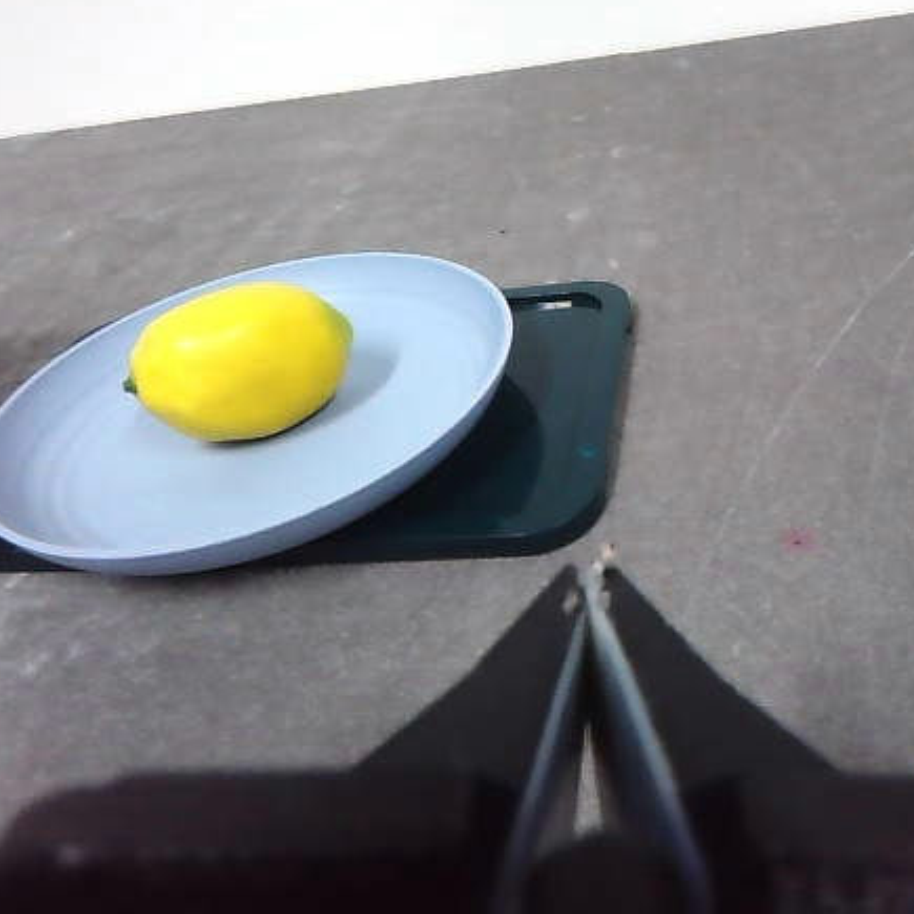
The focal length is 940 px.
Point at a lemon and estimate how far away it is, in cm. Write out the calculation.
Position in the image: (238, 358)
Endpoints: (239, 284), (239, 440)
Size in the image = 440 - 284 = 156 px
Physical size ≈ 5.7 cm
Depth = focal length * physical size / size in the image = 940 * 5.7 / 156 = 34.3 cm
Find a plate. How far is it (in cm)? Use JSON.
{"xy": [427, 381], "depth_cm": 36.9}
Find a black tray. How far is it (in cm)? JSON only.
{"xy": [549, 442], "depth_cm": 33.7}
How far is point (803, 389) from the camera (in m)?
0.346
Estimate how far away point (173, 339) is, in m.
0.328
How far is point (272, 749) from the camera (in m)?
0.257
